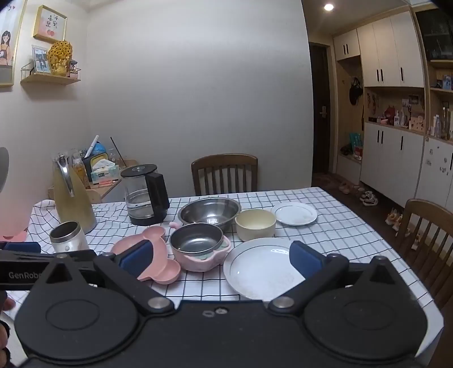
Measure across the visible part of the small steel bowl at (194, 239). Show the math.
Actual span ≈ 12.5 cm
Edges: (170, 239), (223, 239)
Span in the image = 223 - 170 = 53 px
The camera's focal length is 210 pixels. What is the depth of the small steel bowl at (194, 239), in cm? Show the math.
Depth = focal length * actual span / span in the image = 210 * 12.5 / 53 = 49.5 cm
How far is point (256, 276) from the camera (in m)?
0.431
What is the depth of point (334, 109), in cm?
268.4
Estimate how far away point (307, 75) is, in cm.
123.7
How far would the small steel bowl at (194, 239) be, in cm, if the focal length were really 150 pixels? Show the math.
Depth = focal length * actual span / span in the image = 150 * 12.5 / 53 = 35.4 cm
